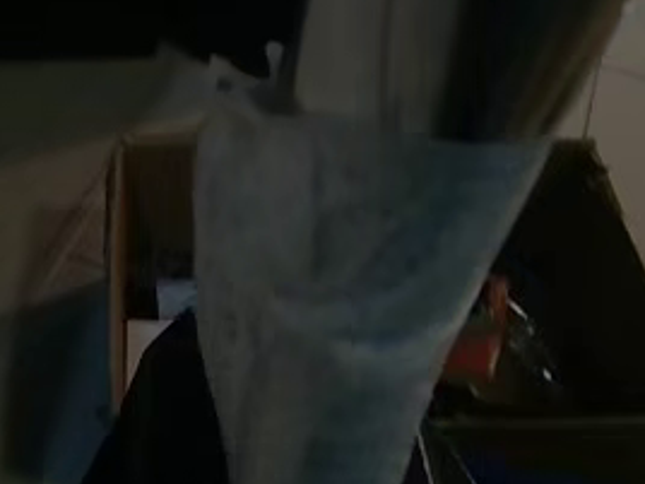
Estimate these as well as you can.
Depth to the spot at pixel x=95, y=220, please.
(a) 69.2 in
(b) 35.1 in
b
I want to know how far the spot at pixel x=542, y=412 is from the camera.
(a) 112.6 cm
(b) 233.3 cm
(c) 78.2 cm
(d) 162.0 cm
c
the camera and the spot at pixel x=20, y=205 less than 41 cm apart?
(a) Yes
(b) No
b
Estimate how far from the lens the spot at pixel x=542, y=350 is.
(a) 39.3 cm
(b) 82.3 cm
b
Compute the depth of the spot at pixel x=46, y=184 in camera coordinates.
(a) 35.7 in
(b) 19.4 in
a
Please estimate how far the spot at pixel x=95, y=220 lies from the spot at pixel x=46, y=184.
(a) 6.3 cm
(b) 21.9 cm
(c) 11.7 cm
a
